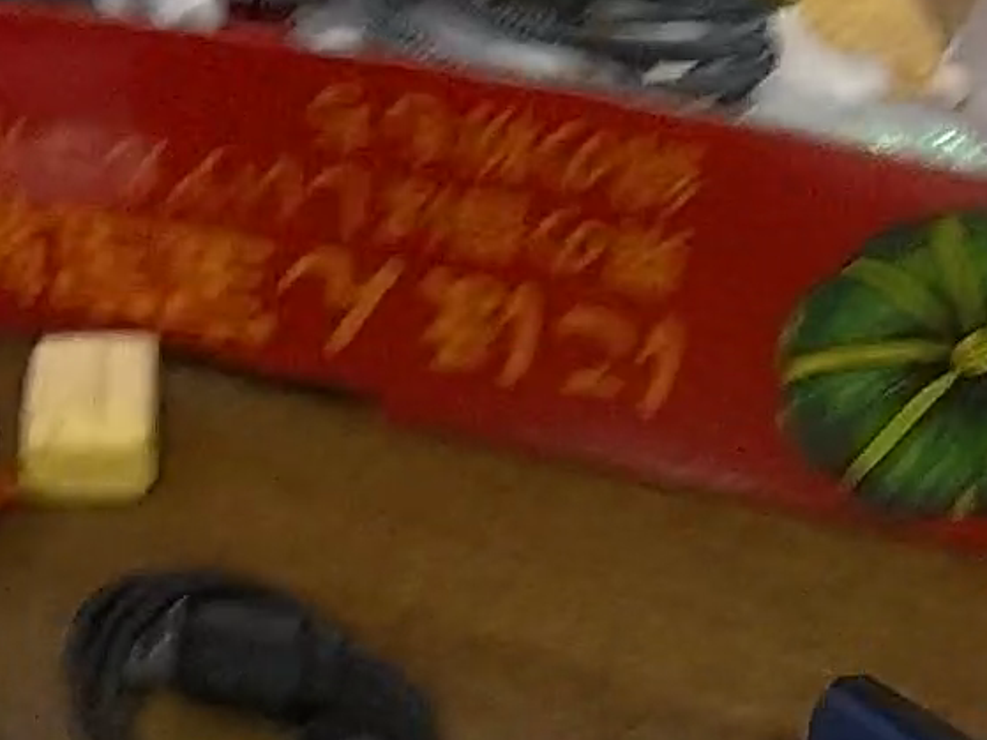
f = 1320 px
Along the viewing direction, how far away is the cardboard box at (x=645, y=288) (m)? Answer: The camera is 0.206 m from the cardboard box at (x=645, y=288).
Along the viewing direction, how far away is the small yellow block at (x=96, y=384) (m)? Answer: The camera is 0.225 m from the small yellow block at (x=96, y=384).
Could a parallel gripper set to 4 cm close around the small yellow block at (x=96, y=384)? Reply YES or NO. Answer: YES
